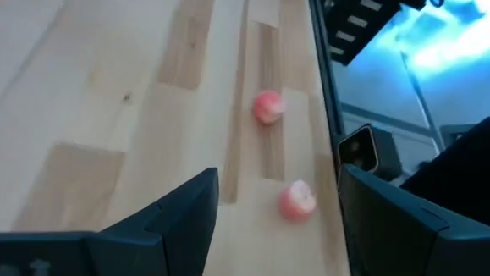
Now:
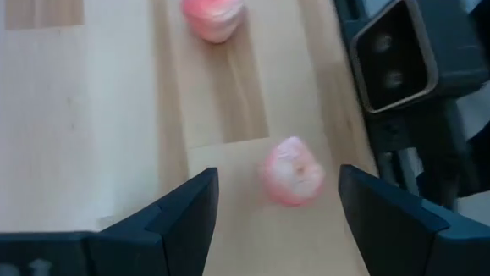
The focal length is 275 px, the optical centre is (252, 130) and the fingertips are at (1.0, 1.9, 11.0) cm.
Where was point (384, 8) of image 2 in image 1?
[356, 130]
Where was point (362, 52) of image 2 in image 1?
[342, 150]
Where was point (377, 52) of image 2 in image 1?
[350, 150]
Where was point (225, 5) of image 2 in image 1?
[277, 106]
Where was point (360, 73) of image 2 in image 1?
[340, 161]
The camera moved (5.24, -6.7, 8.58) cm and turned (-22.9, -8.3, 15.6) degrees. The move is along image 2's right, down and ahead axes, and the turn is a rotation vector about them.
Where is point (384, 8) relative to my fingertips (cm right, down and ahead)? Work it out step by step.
Match in image 1: (356, 130)
Lens distortion: small
With the camera's turn undone = (356, 130) rotated by (22.9, 8.3, -15.6) degrees = (398, -31)
Parallax in y = -31 - 8 = -39 px
Pixels from centre = -31 - 130 = -161 px
Depth = (focal length × move down - pixels from centre × move ahead) / parallax = (275 × (-6.7) - (-161) × 8.58) / (-39) = (-1842.5 - (-1381.38)) / (-39) = -461.12 / (-39) = 11.8 cm
Right of the camera = (x - centre x) × depth / focal length = (384 - 252) × 11.8 / 275 = 5.7 cm
Down from the camera = (y - centre y) × depth / focal length = (8 - 130) × 11.8 / 275 = -5.2 cm
From the fingertips = (right, down, depth) - fingertips = (5.7, -5.2, 11.8) - (1.0, 1.9, 11.0) = (4.7, -7.1, 0.8) cm
Would closing now pinch that exact spot? no
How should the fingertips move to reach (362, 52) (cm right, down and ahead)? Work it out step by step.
Match in image 1: (342, 150)
Lens distortion: small
With the camera's turn undone = (342, 150) rotated by (22.9, 8.3, -15.6) degrees = (384, 0)
Parallax in y = 0 - 52 = -52 px
Pixels from centre = 0 - 130 = -130 px
Depth = (focal length × move down - pixels from centre × move ahead) / parallax = (275 × (-6.7) - (-130) × 8.58) / (-52) = (-1842.5 - (-1115.4)) / (-52) = -727.1 / (-52) = 14.0 cm
Right of the camera = (x - centre x) × depth / focal length = (362 - 252) × 14.0 / 275 = 5.6 cm
Down from the camera = (y - centre y) × depth / focal length = (52 - 130) × 14.0 / 275 = -4.0 cm
From the fingertips = (right, down, depth) - fingertips = (5.6, -4.0, 14.0) - (1.0, 1.9, 11.0) = (4.6, -5.9, 3.0) cm
Would closing now pinch that exact spot? no
